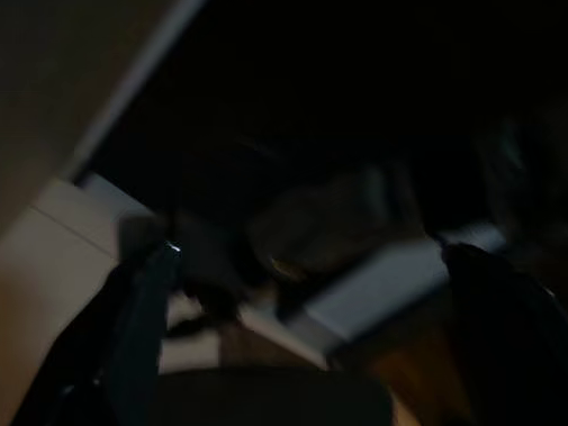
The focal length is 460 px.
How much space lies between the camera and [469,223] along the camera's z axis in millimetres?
267

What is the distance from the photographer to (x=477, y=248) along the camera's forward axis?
10.7 cm

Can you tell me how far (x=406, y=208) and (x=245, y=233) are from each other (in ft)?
0.41

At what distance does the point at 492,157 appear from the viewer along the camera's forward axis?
10.31 inches

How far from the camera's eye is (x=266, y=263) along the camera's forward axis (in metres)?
0.34

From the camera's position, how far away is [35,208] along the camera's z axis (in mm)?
856

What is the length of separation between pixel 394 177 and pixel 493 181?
2.22 inches

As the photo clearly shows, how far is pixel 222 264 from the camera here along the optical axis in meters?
0.34

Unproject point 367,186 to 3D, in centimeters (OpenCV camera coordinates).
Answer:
(5.4, -1.8, 29.7)

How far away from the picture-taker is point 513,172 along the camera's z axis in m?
0.26

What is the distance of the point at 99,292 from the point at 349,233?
0.754 ft

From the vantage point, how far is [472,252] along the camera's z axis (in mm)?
106

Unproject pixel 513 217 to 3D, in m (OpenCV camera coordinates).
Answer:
(0.124, 0.002, 0.254)

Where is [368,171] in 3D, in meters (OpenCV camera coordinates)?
(0.055, -0.027, 0.302)

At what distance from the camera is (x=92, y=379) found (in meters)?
0.07
